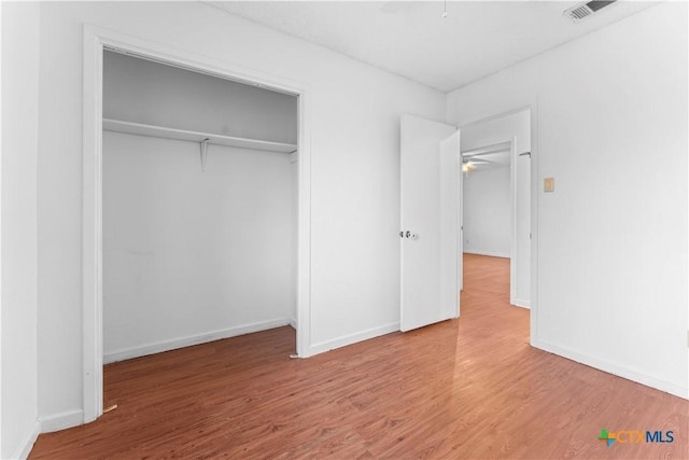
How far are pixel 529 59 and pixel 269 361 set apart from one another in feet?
11.3

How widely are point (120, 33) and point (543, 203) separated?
10.8 ft

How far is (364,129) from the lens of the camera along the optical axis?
119 inches

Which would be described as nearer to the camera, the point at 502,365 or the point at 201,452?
the point at 201,452

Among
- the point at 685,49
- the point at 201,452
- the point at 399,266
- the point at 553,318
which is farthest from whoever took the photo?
the point at 399,266

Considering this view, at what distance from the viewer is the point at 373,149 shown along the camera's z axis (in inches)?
122

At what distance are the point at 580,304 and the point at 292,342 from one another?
8.04 feet

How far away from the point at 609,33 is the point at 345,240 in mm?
2552

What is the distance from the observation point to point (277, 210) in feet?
11.1

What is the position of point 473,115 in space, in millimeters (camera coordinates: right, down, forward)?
(1362, -1208, 3439)

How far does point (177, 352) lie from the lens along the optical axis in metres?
2.76

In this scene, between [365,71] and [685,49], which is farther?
[365,71]

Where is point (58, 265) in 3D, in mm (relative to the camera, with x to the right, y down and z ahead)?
(-1547, 192, 1759)

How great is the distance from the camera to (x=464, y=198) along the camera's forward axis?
34.1 feet

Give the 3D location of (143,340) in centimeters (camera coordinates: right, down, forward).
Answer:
(-168, 93, 271)

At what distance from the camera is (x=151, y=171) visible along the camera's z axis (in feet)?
8.93

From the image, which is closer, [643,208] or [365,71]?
[643,208]

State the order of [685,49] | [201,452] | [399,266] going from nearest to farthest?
[201,452] < [685,49] < [399,266]

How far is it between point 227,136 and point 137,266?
1.35m

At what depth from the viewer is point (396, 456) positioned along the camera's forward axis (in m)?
1.55

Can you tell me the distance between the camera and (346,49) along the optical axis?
9.16 feet

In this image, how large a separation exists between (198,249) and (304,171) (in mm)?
1245

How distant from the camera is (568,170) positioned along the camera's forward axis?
8.65 ft
